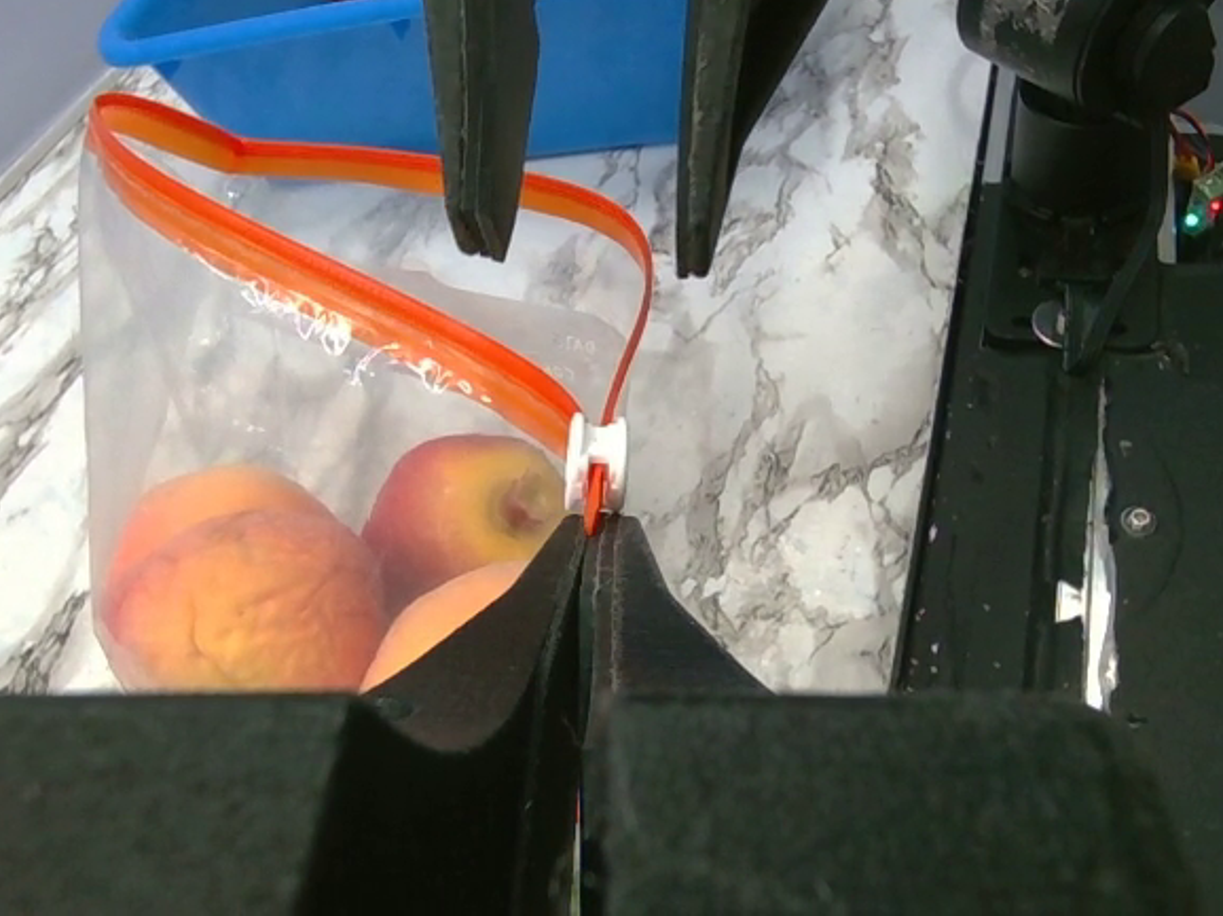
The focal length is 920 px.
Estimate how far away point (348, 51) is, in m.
0.496
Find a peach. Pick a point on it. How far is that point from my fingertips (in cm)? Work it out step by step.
Where the fingertips would meet: at (593, 534), depth ≈ 14.9 cm
Peach: at (246, 610), depth ≈ 21.2 cm
Forward = object depth - fingertip depth = 21.2 - 14.9 = 6.3 cm
Right of the fingertips ≈ -8.4 cm
Down from the fingertips ≈ 2.6 cm
Total distance = √(forward² + right² + down²) = √(6.3² + (-8.4)² + 2.6²) = 10.8 cm
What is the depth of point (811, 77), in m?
0.556
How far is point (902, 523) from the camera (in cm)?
36.7
